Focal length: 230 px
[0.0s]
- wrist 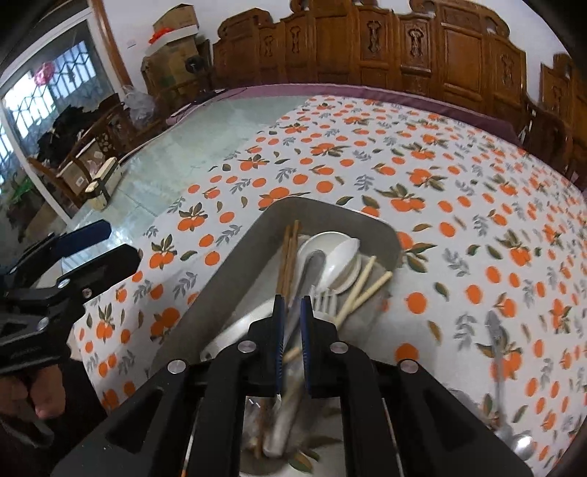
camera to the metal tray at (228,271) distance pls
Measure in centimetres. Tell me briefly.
I'd say 18.3 cm.
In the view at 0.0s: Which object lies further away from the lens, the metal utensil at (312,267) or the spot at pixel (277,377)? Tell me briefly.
The metal utensil at (312,267) sits farther back.
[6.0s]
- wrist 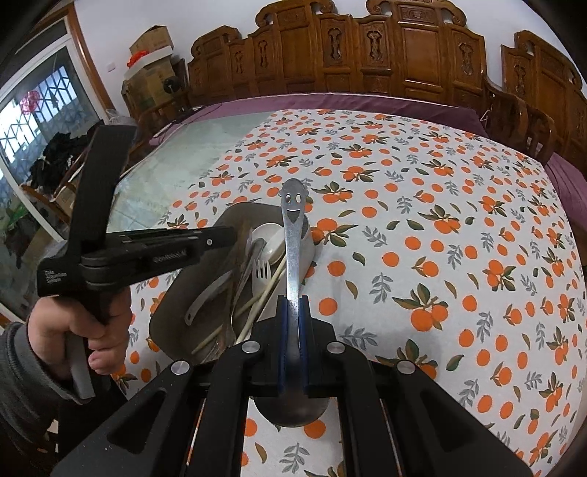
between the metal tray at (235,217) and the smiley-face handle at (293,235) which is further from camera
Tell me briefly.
The metal tray is further.
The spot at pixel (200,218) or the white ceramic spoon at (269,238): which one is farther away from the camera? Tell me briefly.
The spot at pixel (200,218), I'd say.
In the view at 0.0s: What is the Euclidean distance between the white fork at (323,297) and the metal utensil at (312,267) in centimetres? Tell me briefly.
Roughly 3.3 cm in a straight line.
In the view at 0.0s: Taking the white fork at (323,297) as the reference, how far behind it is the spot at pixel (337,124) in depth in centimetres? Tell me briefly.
By about 22.6 cm.
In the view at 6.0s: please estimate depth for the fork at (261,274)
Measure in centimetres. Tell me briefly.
I'd estimate 26.5 cm.
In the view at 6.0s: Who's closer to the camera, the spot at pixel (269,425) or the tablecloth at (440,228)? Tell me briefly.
The spot at pixel (269,425) is the nearer one.
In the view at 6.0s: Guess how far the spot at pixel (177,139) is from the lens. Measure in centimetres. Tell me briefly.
I'd say 76.8 cm.
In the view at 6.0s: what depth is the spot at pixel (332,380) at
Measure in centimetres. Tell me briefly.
Approximately 6.7 cm.
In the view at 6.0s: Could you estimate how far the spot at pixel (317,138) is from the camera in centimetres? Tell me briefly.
It's about 47.0 cm away.
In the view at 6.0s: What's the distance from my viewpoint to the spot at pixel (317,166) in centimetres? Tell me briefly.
About 39.9 cm.
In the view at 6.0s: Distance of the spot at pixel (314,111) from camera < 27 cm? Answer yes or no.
No.
